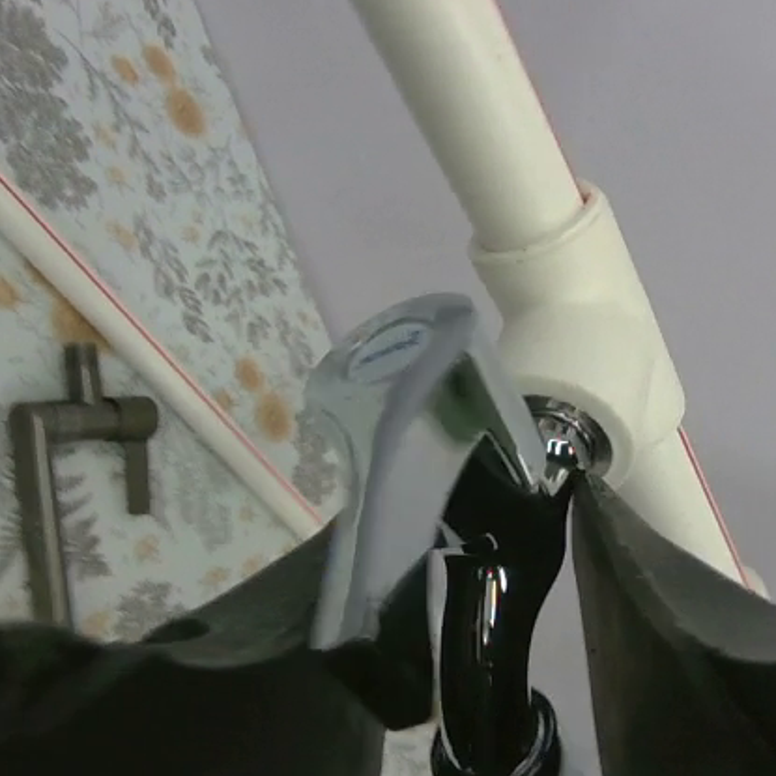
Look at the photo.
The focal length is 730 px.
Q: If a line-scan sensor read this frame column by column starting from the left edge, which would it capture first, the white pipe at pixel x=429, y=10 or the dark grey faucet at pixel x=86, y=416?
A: the dark grey faucet
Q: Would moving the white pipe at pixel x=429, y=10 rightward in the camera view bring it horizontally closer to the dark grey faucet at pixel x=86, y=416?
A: no
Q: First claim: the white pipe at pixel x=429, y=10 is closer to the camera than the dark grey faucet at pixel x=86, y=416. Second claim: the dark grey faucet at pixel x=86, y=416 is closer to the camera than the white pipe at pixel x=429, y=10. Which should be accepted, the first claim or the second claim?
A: the first claim
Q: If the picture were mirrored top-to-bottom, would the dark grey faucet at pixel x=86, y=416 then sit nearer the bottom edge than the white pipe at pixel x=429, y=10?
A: no
